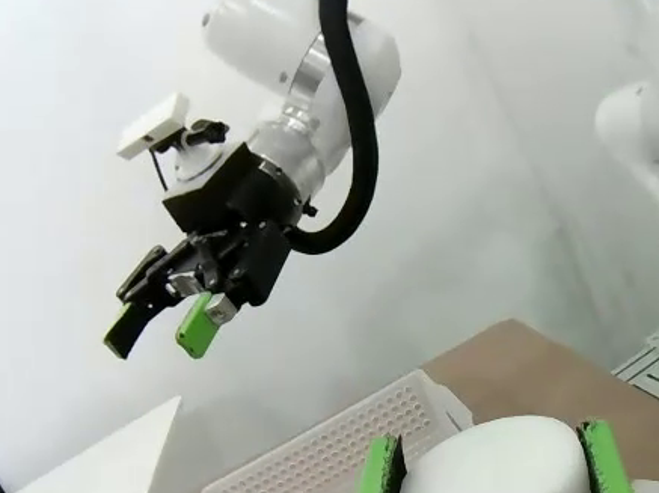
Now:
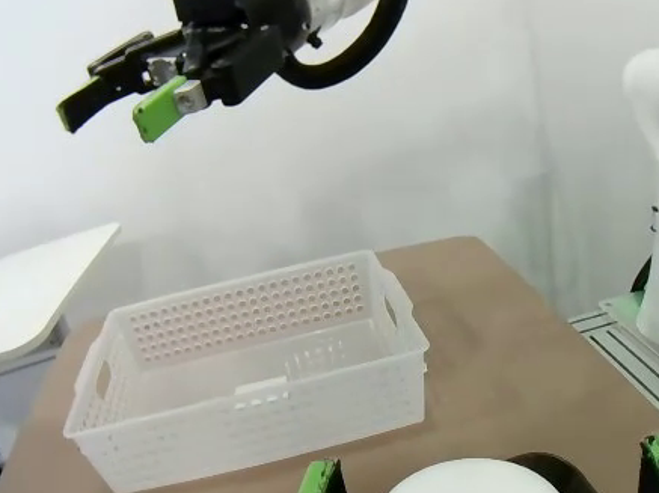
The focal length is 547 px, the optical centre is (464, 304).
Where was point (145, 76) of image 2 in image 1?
[170, 288]
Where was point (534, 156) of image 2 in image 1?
[545, 215]
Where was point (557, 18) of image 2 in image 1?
[521, 79]
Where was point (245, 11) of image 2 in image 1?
[238, 210]
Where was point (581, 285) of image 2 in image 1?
[629, 320]
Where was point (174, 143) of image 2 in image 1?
hidden
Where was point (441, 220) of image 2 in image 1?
[479, 304]
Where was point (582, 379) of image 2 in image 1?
[643, 428]
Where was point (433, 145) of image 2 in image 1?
[449, 237]
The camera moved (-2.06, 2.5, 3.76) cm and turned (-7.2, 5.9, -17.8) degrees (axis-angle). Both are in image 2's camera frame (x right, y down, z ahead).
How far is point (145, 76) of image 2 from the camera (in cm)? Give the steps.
Same point in image 1: (170, 288)
Lens distortion: too large to triangulate
Depth ≈ 30.2 cm
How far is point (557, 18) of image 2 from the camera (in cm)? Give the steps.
Same point in image 1: (521, 79)
Lens distortion: too large to triangulate
Depth ≈ 125.0 cm
